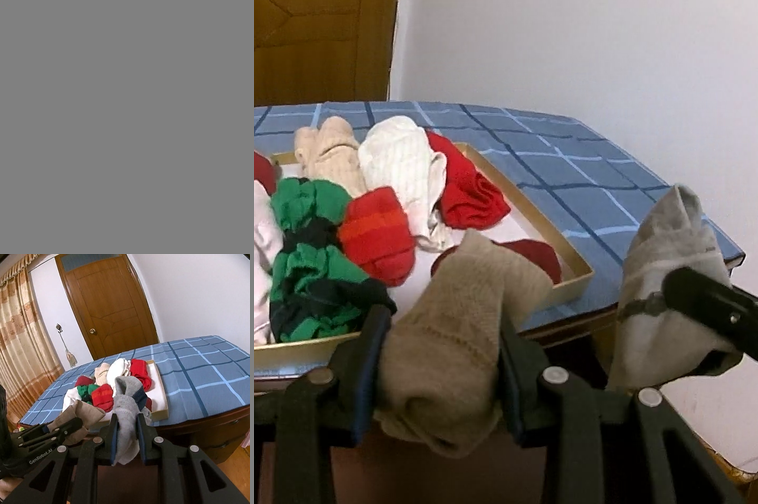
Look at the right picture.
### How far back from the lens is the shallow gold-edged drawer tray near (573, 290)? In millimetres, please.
266 millimeters.

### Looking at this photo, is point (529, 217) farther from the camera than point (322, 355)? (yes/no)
Yes.

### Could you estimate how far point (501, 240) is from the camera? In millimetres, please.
321 millimeters.

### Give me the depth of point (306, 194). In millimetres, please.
190 millimeters.

